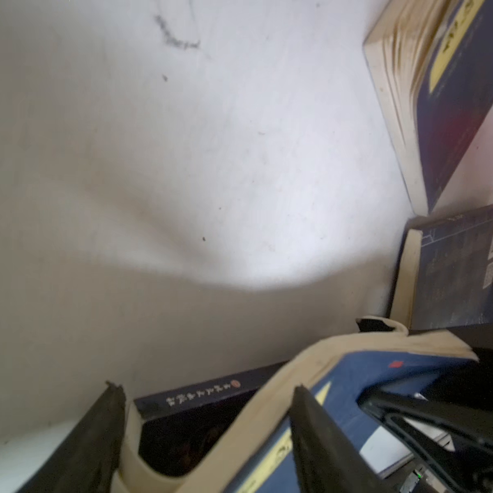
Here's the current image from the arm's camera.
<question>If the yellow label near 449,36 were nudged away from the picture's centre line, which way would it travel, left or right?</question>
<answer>right</answer>
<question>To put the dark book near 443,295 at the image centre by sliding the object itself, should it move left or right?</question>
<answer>left</answer>
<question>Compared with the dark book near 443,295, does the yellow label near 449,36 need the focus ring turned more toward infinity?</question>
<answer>no</answer>
